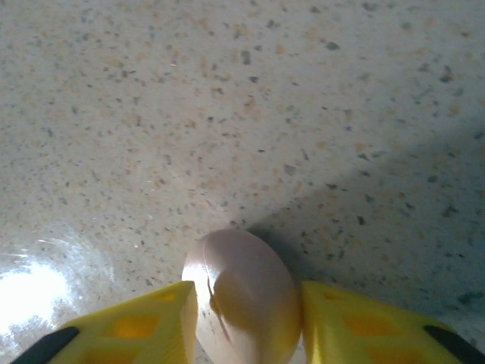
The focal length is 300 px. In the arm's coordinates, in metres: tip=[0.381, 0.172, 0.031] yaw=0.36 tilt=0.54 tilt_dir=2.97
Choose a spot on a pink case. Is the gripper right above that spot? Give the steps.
Pink case: pixel (242, 296)
Where the gripper would land: (248, 295)
Error right in the image ~ 0.002 m
Error up in the image ~ 0.005 m
Image right, in the arm's axes = (cos(yaw), sin(yaw)) = (cos(0.36), sin(0.36)) = (0.936, 0.352)
Image up, in the arm's axes = (-sin(yaw), cos(yaw)) = (-0.352, 0.936)
Move = error right * image right + error up * image up = 0.002 * (0.936, 0.352) + 0.005 * (-0.352, 0.936) = (0.000, 0.005) m
New position = tip + move = (0.381, 0.172) + (0.000, 0.005) = (0.381, 0.177) m
Distance to move = sqrt(0.000**2 + 0.005**2) = 0.005 m
Lined up (within 0.02 m)? 0.005 < 0.02, so yes
